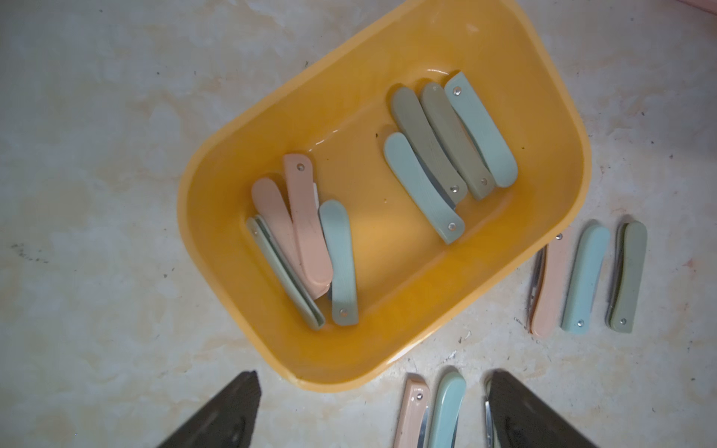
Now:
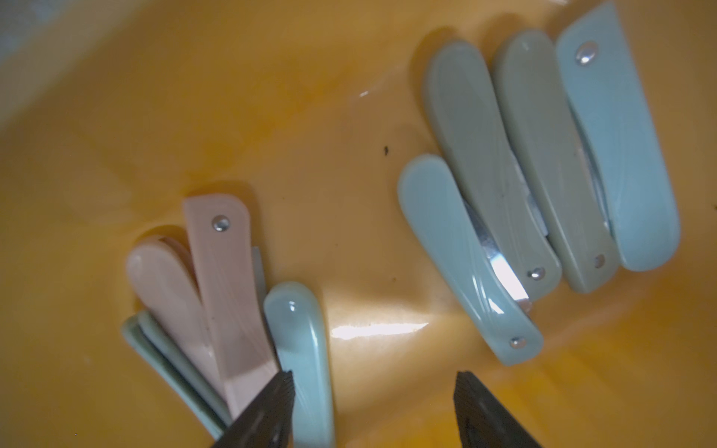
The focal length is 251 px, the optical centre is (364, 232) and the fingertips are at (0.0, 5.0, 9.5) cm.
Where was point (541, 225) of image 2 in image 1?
[452, 166]
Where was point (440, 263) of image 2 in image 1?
[407, 186]
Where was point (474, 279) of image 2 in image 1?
[424, 192]
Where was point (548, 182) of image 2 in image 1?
[451, 144]
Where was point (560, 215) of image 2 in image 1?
[460, 160]
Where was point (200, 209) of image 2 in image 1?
[291, 159]
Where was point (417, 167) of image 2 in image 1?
[391, 137]
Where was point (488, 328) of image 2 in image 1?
[436, 221]
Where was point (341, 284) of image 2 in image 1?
[358, 204]
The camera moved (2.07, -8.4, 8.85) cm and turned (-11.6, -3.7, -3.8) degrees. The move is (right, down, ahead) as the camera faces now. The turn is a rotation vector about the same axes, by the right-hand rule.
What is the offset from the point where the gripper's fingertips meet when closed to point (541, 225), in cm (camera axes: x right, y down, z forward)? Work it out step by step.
Match in image 1: (452, 166)
Lens distortion: small, but non-square pixels can throw off triangulation
Depth by eye ≈ 10.0 cm
Right of the camera = (x - centre x) * depth / focal length = (541 - 364) * 10.0 / 251 = 7.1 cm
Down from the camera = (y - centre y) * depth / focal length = (225 - 232) * 10.0 / 251 = -0.3 cm
Offset = (right, down, depth) - fingertips = (7.1, -0.3, 10.0) - (0.0, 5.0, 9.5) = (7.1, -5.3, 0.5) cm
Is that point where the fingertips would close? no
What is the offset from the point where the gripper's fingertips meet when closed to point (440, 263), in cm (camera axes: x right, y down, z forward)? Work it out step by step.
Match in image 1: (407, 186)
Lens distortion: small
Corrected for the turn = (407, 186) rotated by (11.6, 3.7, 3.8) degrees = (432, 133)
Parallax in y = 133 - 263 = -130 px
Pixels from centre = 133 - 232 = -99 px
Depth = (focal length * move down - pixels from centre * move ahead) / parallax = (251 * (-8.4) - (-99) * 8.85) / (-130) = (-2108.4 - (-876.15)) / (-130) = -1232.25 / (-130) = 9.5 cm
Right of the camera = (x - centre x) * depth / focal length = (440 - 364) * 9.5 / 251 = 2.9 cm
Down from the camera = (y - centre y) * depth / focal length = (263 - 232) * 9.5 / 251 = 1.2 cm
Offset = (right, down, depth) - fingertips = (2.9, 1.2, 9.5) - (0.0, 5.0, 9.5) = (2.9, -3.8, 0.0) cm
Is that point where the fingertips would close? no
